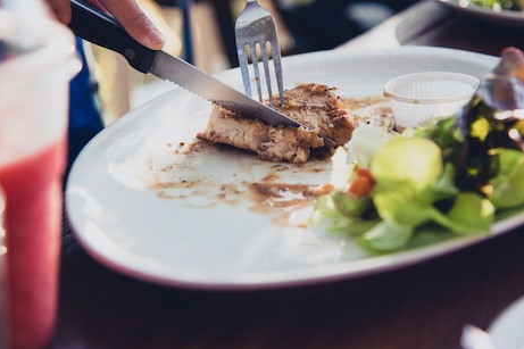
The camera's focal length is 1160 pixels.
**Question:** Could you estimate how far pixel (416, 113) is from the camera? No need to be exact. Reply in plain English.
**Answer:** Pixel (416, 113) appears at a camera distance of 64 cm.

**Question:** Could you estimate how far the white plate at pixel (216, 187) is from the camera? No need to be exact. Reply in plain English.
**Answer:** The white plate at pixel (216, 187) appears at a camera distance of 60 cm.

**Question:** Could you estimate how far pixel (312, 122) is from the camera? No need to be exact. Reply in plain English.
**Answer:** Pixel (312, 122) appears at a camera distance of 65 cm.

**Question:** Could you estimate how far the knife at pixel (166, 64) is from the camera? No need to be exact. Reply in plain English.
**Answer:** The knife at pixel (166, 64) appears at a camera distance of 62 cm.

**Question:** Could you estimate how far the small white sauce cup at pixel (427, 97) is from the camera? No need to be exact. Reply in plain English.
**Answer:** The small white sauce cup at pixel (427, 97) appears at a camera distance of 67 cm.

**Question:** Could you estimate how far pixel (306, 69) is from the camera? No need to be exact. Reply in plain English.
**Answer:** Pixel (306, 69) appears at a camera distance of 74 cm.

